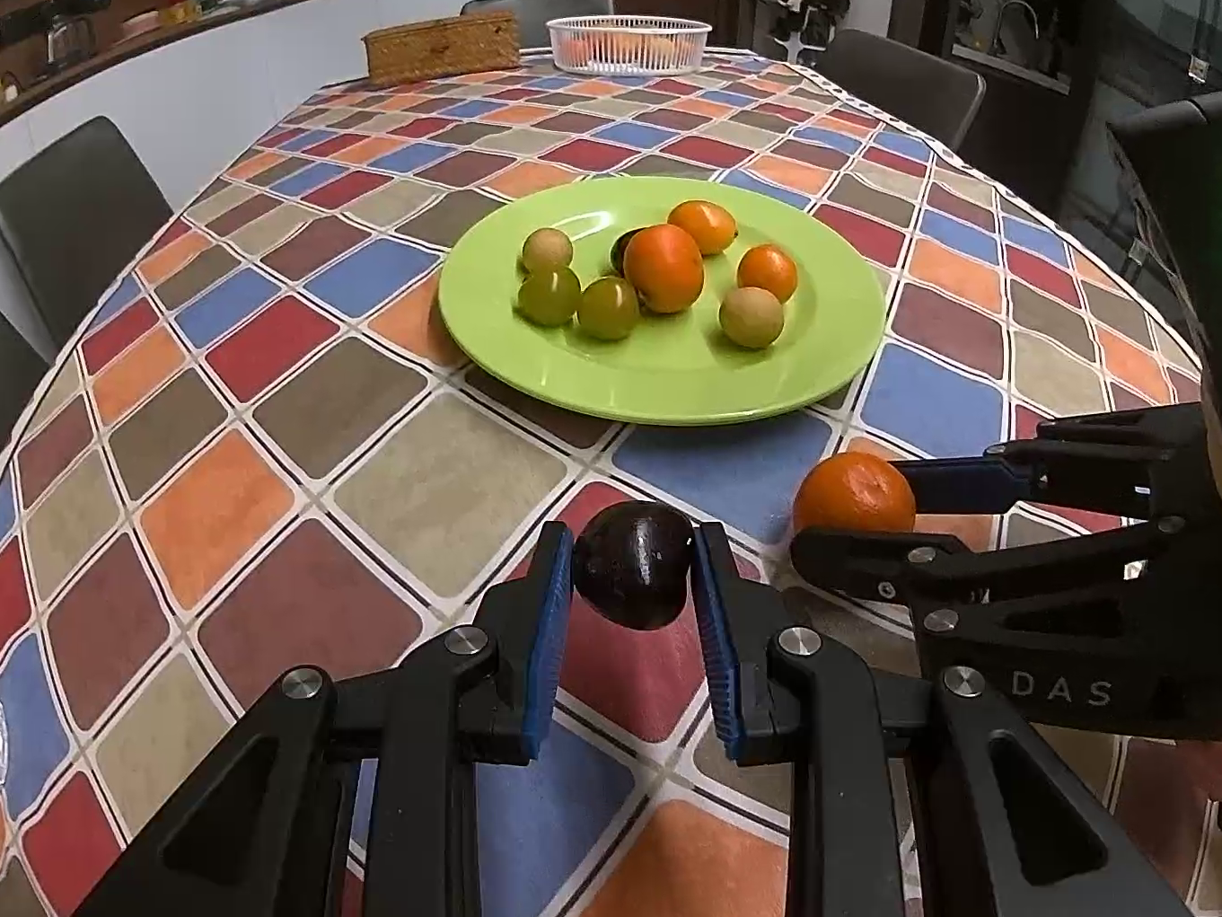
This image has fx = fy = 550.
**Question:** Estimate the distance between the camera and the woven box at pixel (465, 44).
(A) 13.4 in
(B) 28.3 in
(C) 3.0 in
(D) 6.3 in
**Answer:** B

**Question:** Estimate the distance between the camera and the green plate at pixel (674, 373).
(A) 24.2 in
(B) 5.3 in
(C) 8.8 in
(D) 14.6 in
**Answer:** C

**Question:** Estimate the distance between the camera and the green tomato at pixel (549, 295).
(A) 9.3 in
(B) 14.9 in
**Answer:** A

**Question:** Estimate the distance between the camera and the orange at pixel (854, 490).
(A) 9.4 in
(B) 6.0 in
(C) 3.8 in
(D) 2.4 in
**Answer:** B

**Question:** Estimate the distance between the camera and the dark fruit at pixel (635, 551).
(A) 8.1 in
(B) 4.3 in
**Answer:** B

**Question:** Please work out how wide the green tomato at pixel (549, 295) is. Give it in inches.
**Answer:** 1.1 in.

